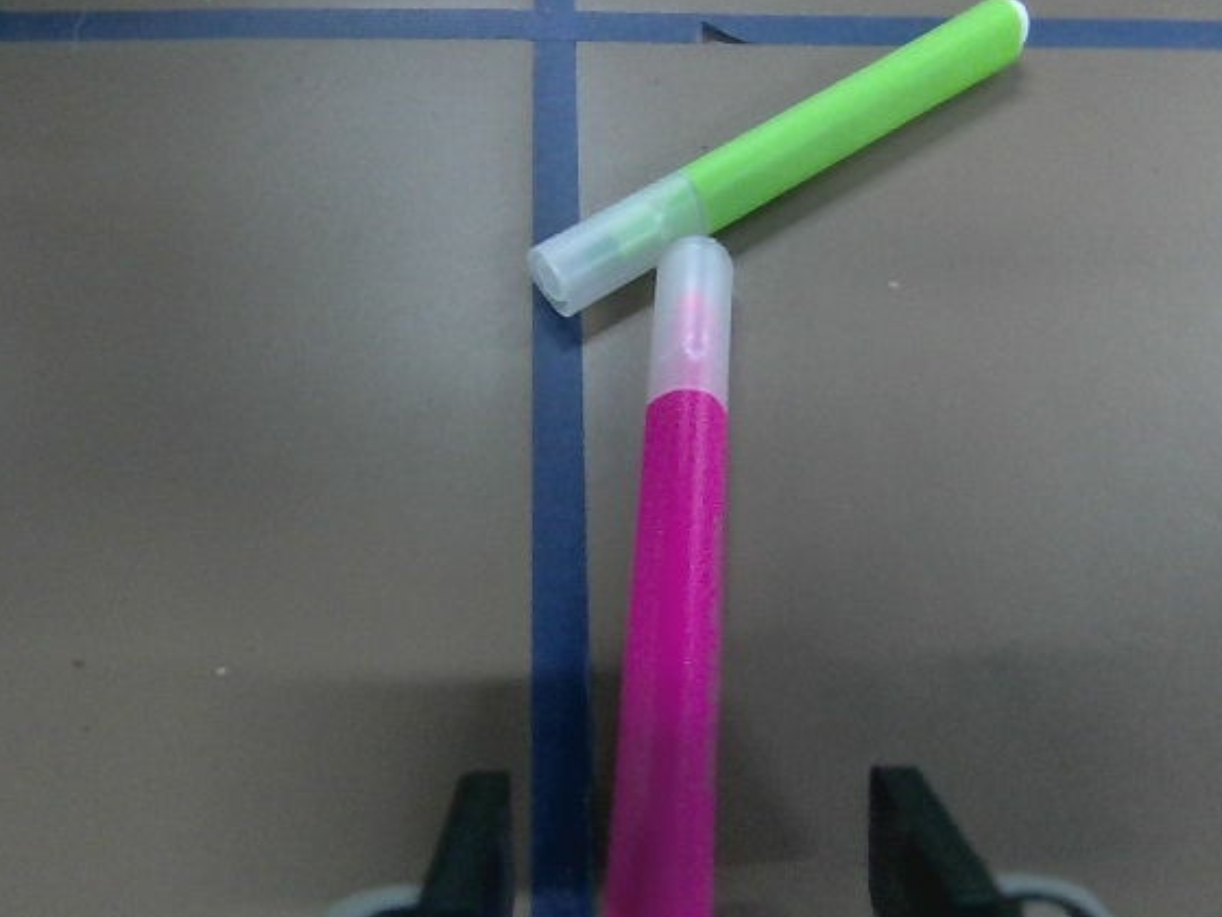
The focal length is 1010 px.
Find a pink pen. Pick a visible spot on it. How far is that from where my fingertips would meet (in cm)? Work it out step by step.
Where the fingertips would meet: at (687, 826), depth ≈ 16.0 cm
Pink pen: at (660, 898), depth ≈ 14.9 cm
Ahead = object depth - fingertip depth = 14.9 - 16.0 = -1.1 cm
Right of the fingertips ≈ -0.5 cm
Down from the fingertips ≈ 0.7 cm
Distance = √(ahead² + right² + down²) = √((-1.1)² + (-0.5)² + 0.7²) = 1.4 cm
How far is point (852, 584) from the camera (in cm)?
18.5
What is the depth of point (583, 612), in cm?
18.1
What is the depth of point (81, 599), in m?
0.180
